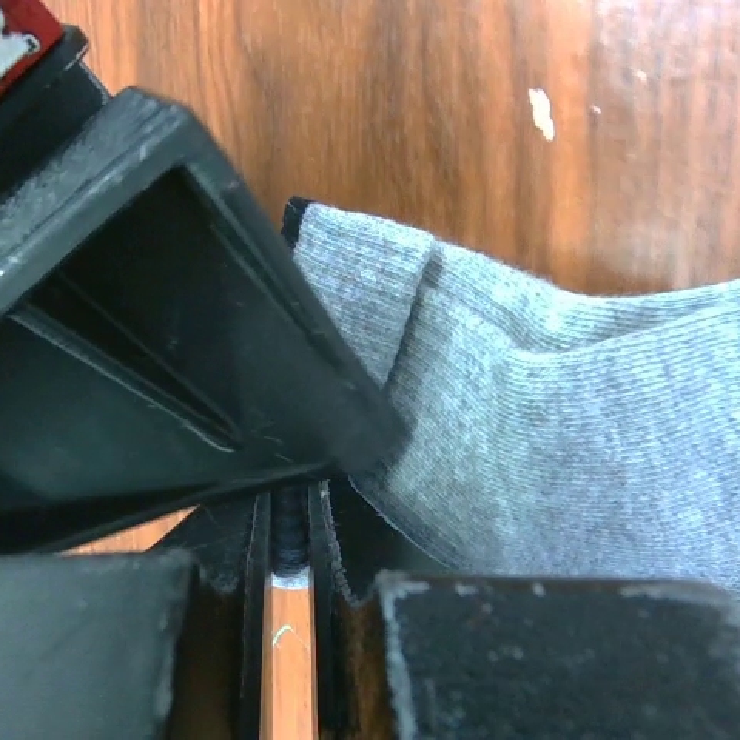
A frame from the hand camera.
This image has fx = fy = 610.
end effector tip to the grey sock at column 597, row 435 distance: 7.2cm.
